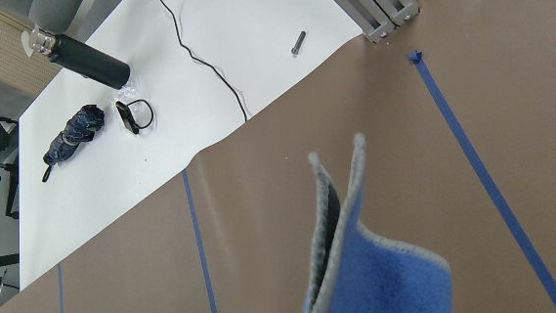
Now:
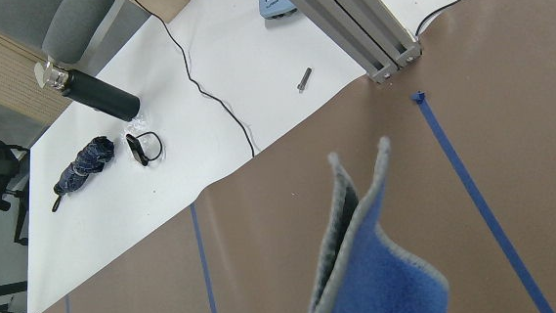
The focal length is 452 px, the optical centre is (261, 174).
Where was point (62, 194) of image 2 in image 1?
[52, 163]
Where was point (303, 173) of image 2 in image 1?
[297, 137]
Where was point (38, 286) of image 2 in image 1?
[30, 255]
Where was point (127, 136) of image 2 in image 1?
[117, 104]
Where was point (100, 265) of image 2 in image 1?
[92, 234]
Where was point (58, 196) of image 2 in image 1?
[48, 165]
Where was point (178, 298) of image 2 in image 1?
[170, 265]
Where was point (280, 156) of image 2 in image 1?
[274, 120]
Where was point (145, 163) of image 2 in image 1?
[135, 132]
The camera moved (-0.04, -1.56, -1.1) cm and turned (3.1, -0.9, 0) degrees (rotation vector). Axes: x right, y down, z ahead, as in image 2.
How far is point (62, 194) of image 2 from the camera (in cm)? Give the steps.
In image 1: (52, 163)
Lens distortion: small
Corrected for the turn = (52, 163) rotated by (-3.1, 0.9, 0) degrees = (61, 187)
Parallax in y = 187 − 194 = -7 px, too small to triangulate
Depth by eye ≈ 127.3 cm
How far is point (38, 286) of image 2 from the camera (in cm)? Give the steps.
In image 1: (30, 255)
Lens distortion: small
Corrected for the turn = (30, 255) rotated by (-3.1, 0.9, 0) degrees = (36, 280)
Parallax in y = 280 − 286 = -6 px, too small to triangulate
Depth by eye ≈ 125.4 cm
